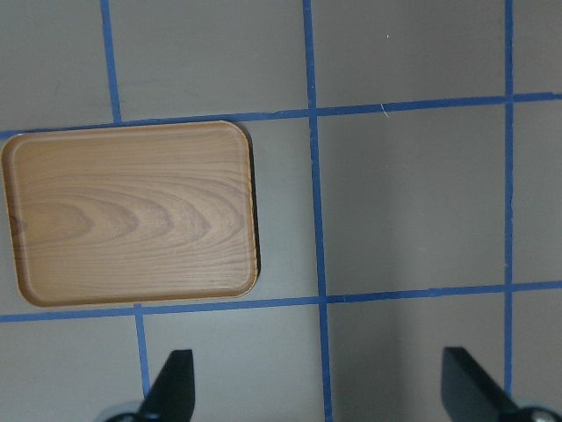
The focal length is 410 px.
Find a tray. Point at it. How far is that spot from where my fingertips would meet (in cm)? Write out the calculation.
Where the fingertips would meet: pixel (314, 358), depth: about 16.0 cm
Tray: pixel (127, 214), depth: about 51.5 cm
Ahead = object depth - fingertip depth = 51.5 - 16.0 = 35.5 cm
Right of the fingertips: about -21.1 cm
Down from the fingertips: about -5.2 cm
Total distance = sqrt(ahead^2 + right^2 + down^2) = sqrt(35.5^2 + (-21.1)^2 + (-5.2)^2) = 41.6 cm
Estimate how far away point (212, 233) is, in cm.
51.7
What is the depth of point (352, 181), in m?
0.509
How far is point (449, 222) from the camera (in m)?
0.514
